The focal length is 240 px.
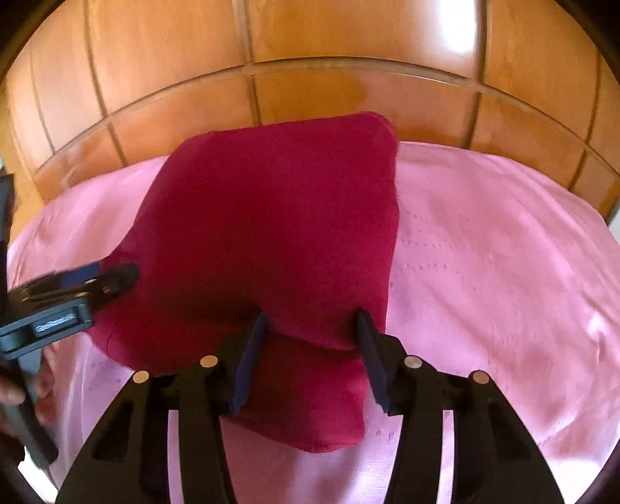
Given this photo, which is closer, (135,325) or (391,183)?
(135,325)

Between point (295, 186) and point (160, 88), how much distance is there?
1.456 feet

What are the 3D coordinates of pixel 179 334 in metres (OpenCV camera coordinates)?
(-0.073, 0.041, 0.115)

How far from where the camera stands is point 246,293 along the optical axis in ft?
0.406

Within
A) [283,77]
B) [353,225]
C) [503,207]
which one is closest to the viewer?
[353,225]

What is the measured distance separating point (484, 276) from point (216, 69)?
1.569 feet

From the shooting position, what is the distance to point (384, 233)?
0.455 feet

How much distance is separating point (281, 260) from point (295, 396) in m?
0.070

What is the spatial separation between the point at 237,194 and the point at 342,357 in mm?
118

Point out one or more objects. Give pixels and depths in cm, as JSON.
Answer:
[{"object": "folded red garment", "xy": [271, 217], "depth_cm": 14.0}, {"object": "pink sheet", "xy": [484, 271], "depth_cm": 14.3}]

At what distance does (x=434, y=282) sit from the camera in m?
0.141

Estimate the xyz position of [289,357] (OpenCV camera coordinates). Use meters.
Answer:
(-0.010, 0.048, 0.110)

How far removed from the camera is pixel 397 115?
33.9 cm

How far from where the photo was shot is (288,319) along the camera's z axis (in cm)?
11.8

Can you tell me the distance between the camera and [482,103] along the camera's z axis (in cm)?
27.4

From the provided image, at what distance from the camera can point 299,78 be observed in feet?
1.030

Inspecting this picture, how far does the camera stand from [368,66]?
282 mm

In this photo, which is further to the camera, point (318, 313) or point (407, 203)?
point (407, 203)
